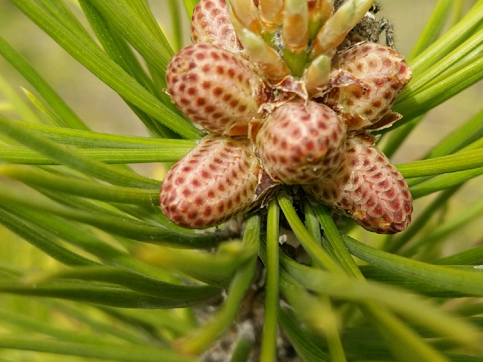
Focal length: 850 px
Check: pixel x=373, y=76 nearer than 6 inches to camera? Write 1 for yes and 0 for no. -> 1
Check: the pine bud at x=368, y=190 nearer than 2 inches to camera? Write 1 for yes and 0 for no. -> 0
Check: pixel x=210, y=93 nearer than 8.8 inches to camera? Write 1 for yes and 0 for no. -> 1
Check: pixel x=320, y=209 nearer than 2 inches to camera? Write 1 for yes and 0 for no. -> 0
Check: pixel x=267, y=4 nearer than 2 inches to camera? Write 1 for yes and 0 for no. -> 0
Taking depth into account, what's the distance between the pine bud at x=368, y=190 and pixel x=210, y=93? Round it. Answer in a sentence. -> The Euclidean distance from the pine bud at x=368, y=190 to pixel x=210, y=93 measures 0.02 meters.
